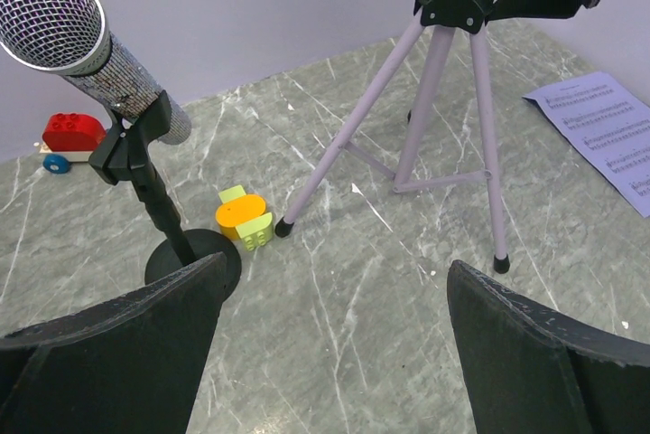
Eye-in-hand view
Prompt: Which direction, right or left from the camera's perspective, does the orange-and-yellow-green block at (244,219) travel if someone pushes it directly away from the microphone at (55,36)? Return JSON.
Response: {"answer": "right"}

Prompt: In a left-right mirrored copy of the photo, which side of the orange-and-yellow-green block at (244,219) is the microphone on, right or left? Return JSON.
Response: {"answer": "right"}

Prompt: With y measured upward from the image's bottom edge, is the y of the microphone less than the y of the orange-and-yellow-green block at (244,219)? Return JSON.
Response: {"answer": "no"}

